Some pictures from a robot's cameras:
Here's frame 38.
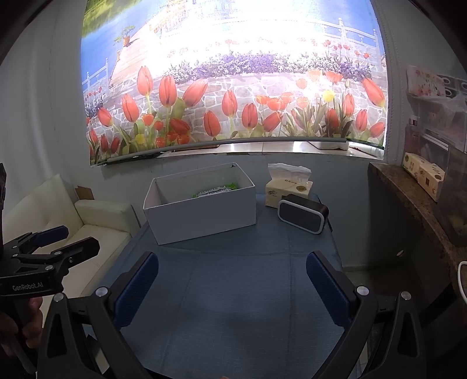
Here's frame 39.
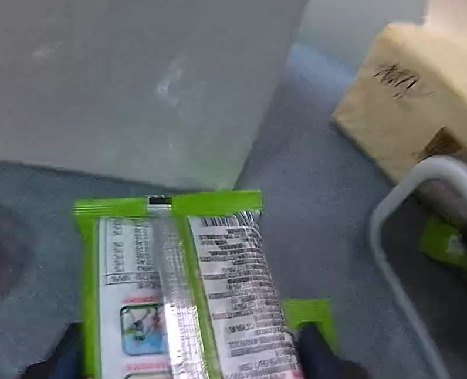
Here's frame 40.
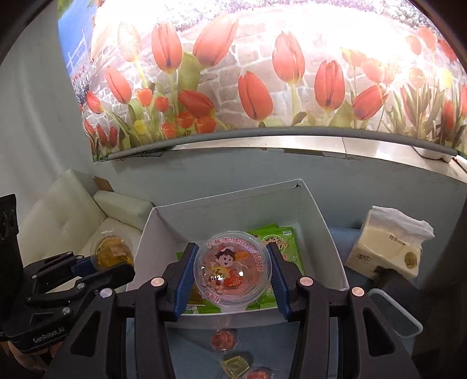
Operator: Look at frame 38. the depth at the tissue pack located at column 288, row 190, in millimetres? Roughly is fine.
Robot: 503 mm.
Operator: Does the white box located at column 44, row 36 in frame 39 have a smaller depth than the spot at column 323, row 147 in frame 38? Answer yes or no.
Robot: Yes.
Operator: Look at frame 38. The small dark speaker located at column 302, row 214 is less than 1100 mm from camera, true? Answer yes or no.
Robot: Yes.
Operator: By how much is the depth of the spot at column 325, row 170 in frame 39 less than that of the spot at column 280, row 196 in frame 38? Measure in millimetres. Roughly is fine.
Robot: 332 mm.
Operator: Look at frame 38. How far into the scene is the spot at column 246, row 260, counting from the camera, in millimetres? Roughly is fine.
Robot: 395 mm.
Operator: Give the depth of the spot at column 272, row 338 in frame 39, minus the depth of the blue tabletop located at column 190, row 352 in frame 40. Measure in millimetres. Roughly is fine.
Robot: -113 mm.
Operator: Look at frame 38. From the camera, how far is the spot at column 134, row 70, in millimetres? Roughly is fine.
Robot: 514 mm.
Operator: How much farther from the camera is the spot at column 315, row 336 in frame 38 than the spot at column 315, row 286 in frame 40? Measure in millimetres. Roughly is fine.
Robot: 144 mm.
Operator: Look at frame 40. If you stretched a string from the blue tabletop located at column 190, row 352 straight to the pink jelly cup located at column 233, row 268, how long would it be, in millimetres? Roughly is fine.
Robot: 252 mm.
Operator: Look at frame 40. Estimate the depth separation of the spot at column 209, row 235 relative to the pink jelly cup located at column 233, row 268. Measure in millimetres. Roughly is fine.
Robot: 276 mm.
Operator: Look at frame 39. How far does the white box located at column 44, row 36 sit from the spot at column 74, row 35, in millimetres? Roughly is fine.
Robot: 11 mm.
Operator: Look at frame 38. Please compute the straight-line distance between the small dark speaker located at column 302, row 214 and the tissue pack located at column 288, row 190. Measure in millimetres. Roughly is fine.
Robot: 95 mm.
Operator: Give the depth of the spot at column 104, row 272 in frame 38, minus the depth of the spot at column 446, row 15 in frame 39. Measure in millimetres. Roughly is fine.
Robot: 554 mm.
